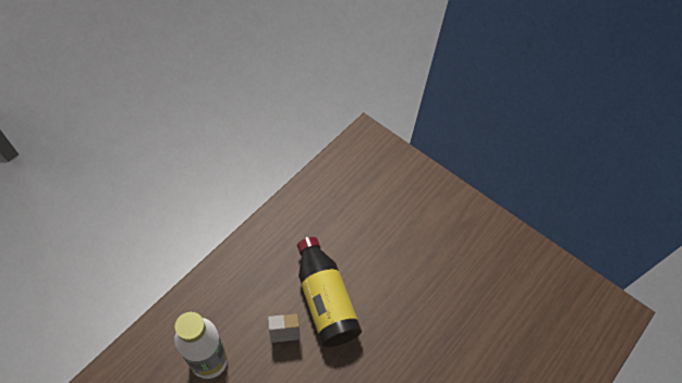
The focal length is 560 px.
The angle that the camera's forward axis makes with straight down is 33°.
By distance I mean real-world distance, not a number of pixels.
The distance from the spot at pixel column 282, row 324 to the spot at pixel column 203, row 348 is 4.3 in.
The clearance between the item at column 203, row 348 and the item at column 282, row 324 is 2.3 in.
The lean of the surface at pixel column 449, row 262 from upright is 90°.
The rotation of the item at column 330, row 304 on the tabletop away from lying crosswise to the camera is 70°.
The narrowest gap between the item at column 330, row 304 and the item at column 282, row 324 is 0.7 in.
